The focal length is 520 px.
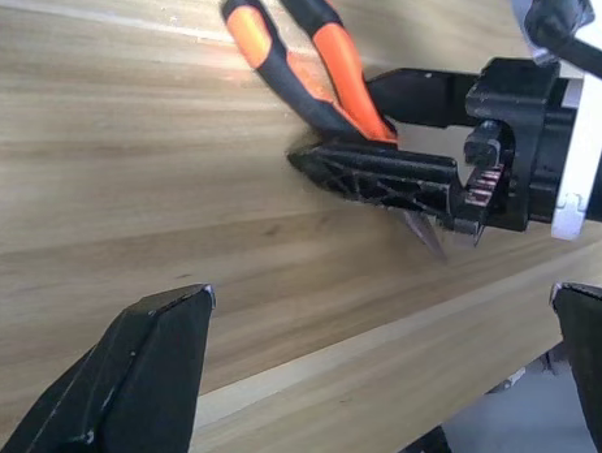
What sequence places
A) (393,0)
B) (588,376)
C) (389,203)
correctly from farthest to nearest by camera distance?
(393,0)
(389,203)
(588,376)

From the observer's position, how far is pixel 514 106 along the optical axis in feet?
0.592

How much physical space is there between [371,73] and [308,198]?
9.0cm

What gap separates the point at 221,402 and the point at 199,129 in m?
0.105

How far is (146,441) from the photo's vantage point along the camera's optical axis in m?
0.071

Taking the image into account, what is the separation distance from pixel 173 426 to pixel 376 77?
0.209m

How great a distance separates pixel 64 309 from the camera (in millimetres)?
164

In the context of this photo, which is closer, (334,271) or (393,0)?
(334,271)

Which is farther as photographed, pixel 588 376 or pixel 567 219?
pixel 567 219

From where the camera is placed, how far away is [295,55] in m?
0.242

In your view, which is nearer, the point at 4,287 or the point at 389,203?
the point at 4,287

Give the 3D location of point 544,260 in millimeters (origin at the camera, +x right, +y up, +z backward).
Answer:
(170, -24, -344)

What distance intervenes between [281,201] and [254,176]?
0.016 metres

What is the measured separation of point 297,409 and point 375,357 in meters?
0.048

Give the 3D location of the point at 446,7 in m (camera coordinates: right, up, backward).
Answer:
(0.095, 0.142, -0.332)

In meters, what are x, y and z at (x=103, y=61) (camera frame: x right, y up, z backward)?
(-0.068, 0.057, -0.186)

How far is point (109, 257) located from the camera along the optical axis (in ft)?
0.575

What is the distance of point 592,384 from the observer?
0.084m

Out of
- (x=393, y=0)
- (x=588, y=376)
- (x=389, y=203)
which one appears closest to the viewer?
(x=588, y=376)

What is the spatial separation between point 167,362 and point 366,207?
0.182 meters

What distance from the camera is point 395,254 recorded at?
257mm

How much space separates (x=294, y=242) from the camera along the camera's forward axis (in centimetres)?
22.2

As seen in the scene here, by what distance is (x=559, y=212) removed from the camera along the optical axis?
0.179 meters
